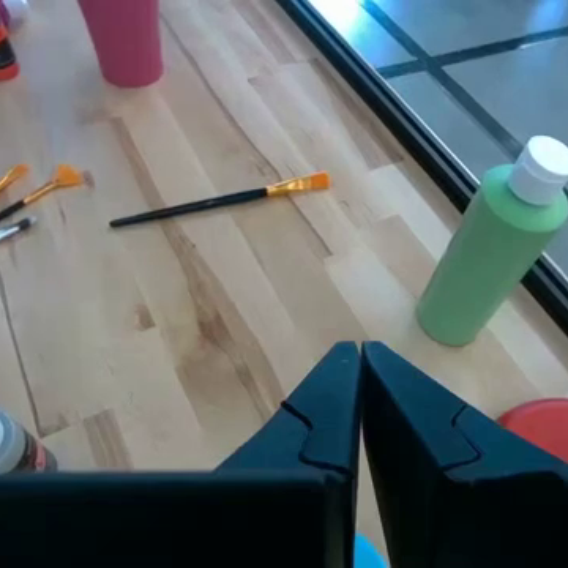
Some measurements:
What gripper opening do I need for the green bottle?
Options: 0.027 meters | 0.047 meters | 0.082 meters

0.047 meters

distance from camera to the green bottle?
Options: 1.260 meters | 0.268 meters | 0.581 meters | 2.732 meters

0.268 meters

